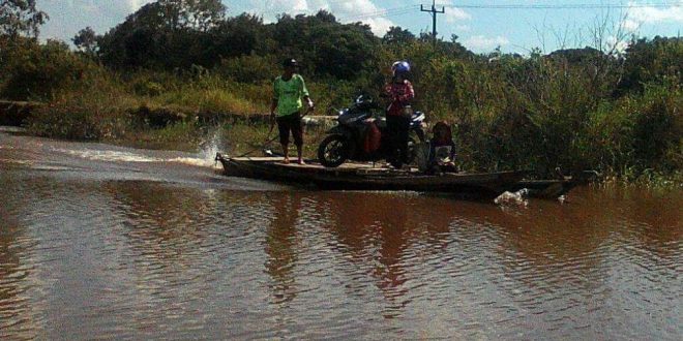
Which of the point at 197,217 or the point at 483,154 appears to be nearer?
the point at 197,217

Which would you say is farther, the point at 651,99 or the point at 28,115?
the point at 28,115

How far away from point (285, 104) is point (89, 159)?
13.7 ft

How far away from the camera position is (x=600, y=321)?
4.93 meters

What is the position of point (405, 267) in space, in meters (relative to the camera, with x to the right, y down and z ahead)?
(0.47, 0.71, 6.20)

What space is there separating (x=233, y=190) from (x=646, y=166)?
6729 mm

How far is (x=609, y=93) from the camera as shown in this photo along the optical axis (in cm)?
1269

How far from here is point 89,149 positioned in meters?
16.0

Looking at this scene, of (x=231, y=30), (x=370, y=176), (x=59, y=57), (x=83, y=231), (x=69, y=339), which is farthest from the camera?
(x=231, y=30)

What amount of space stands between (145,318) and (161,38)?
50.1m

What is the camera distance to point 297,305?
4.99 m

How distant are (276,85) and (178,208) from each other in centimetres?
329

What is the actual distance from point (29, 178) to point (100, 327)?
6820mm

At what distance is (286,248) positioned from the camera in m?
6.68

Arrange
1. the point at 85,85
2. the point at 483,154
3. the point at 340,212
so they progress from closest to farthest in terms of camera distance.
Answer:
the point at 340,212 → the point at 483,154 → the point at 85,85

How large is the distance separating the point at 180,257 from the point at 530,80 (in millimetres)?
8161

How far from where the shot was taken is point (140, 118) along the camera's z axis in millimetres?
23109

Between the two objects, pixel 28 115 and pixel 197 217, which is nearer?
pixel 197 217

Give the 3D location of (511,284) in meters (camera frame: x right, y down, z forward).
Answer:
(1.17, 0.79, 5.77)

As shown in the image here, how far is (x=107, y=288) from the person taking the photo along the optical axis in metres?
5.16

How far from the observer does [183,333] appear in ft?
14.3

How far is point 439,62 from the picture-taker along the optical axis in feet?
56.5

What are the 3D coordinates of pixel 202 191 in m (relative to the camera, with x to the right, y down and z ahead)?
(-1.66, 0.25, 10.03)
